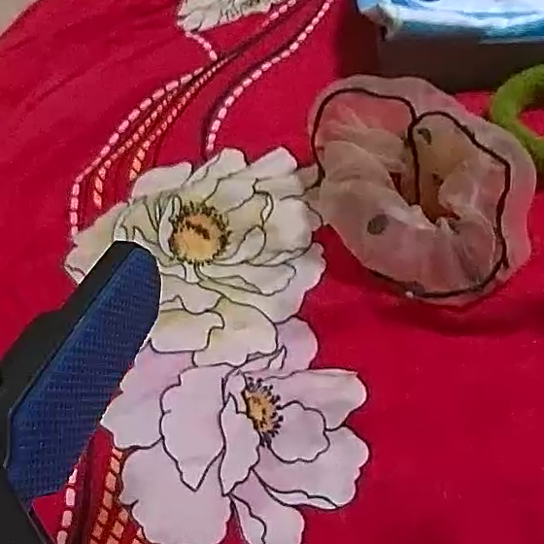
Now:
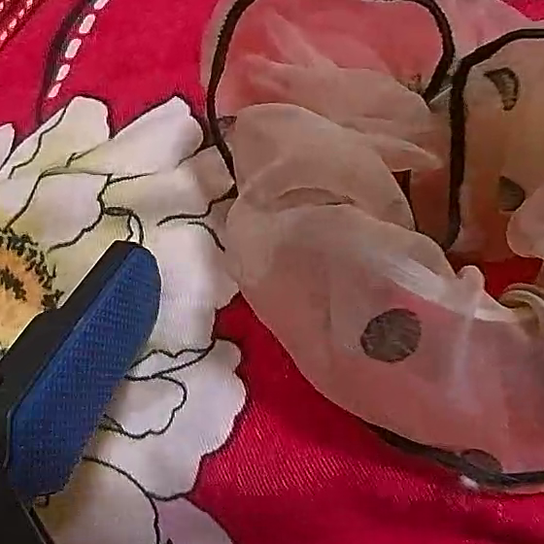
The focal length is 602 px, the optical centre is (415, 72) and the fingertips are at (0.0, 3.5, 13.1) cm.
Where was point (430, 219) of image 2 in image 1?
[405, 186]
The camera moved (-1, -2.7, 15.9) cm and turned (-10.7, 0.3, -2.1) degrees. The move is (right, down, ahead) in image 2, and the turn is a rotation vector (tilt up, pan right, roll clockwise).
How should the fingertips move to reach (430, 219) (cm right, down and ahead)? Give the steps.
Same point in image 1: (405, 186)
Lens distortion: small
Without the rotation = (405, 186) rotated by (10.7, -0.3, 2.1) degrees = (400, 72)
Parallax in y = 72 - 219 = -147 px
Pixels from centre = 72 - 72 = 0 px
Depth = (focal length * move down - pixels from centre * move ahead) / parallax = (602 * (-2.7) - 0 * 15.9) / (-147) = (-1625.4 - 0) / (-147) = -1625.4 / (-147) = 11.1 cm
Right of the camera = (x - centre x) * depth / focal length = (430 - 415) * 11.1 / 602 = 0.3 cm
Down from the camera = (y - centre y) * depth / focal length = (219 - 72) * 11.1 / 602 = 2.7 cm
Offset = (right, down, depth) - fingertips = (0.3, 2.7, 11.1) - (0.0, 3.5, 13.1) = (0.3, -0.8, -2.0) cm
Would the fingertips close on that exact spot? maybe
